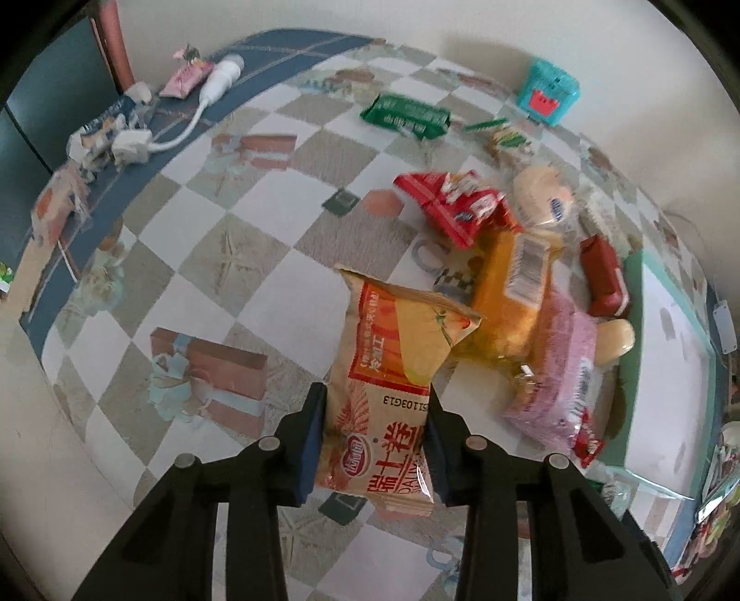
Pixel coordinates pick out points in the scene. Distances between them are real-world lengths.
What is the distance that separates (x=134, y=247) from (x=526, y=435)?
0.34 metres

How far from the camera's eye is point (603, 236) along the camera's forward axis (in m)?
0.21

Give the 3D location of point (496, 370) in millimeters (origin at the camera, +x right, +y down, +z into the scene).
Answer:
(85, 35, 173)

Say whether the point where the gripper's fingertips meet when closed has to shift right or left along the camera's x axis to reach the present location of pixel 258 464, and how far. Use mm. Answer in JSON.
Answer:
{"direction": "left", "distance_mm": 29}

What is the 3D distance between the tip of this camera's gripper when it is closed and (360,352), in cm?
4.1

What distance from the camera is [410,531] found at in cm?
13.6

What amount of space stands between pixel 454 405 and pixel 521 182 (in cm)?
19.0

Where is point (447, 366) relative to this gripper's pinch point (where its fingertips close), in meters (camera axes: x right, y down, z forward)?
(0.050, -0.004, 0.041)

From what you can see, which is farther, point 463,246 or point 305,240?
point 305,240

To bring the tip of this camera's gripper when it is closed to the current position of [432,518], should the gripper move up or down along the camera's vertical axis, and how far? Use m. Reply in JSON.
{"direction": "down", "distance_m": 0.089}

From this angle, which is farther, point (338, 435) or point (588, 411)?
point (588, 411)

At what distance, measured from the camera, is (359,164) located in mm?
215

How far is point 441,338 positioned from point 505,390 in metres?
0.11

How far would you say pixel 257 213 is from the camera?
0.630 ft

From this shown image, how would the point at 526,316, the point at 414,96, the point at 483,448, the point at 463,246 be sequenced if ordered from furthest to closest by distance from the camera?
the point at 414,96
the point at 463,246
the point at 526,316
the point at 483,448

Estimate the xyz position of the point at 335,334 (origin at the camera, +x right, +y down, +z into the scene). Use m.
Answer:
(-0.020, 0.011, 0.171)

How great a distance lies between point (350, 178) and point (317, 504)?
0.762ft

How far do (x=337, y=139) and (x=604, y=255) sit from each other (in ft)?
0.87

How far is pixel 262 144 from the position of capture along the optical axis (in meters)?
0.22

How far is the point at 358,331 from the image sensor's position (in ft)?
0.32

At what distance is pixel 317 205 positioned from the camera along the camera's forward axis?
198 millimetres

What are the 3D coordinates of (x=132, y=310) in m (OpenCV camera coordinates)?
(-0.179, -0.005, 0.160)

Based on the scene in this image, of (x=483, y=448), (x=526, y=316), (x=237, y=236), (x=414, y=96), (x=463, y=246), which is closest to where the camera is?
(x=483, y=448)

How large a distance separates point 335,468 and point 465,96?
0.42m

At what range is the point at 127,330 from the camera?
0.509ft

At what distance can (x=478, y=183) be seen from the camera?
0.534 ft

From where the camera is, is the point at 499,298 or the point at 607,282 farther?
the point at 607,282
